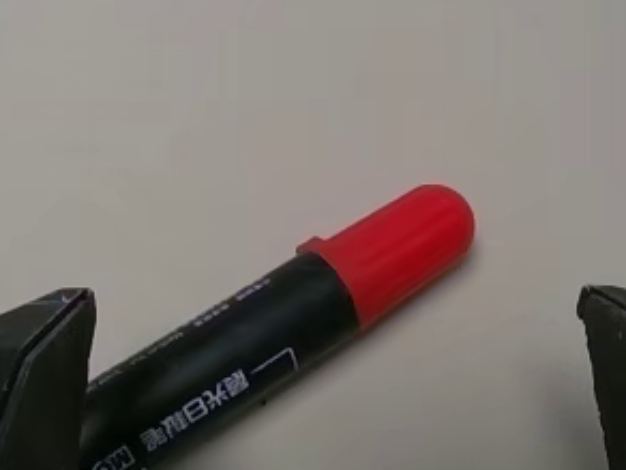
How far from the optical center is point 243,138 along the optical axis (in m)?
0.177

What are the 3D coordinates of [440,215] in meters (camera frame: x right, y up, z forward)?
(0.025, 0.004, 0.168)

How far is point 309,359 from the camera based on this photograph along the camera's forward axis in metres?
0.156

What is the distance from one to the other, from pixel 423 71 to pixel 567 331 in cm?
6.3

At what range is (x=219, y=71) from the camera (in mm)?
182

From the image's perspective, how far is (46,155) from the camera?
0.550ft

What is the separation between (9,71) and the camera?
17.3cm

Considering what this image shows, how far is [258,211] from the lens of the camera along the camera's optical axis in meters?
0.173

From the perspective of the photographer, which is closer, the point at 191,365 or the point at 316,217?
the point at 191,365

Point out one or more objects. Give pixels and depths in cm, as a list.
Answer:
- marker (262,348): 14.9 cm

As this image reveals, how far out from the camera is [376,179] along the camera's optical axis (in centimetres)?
18.0

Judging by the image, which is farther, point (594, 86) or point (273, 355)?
point (594, 86)

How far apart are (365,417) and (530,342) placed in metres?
0.038

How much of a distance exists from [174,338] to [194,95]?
5.6cm

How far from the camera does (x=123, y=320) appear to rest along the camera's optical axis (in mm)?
160

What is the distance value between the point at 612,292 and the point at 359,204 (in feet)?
0.223

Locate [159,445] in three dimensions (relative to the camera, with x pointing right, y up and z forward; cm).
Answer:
(-2.6, -3.6, 14.2)
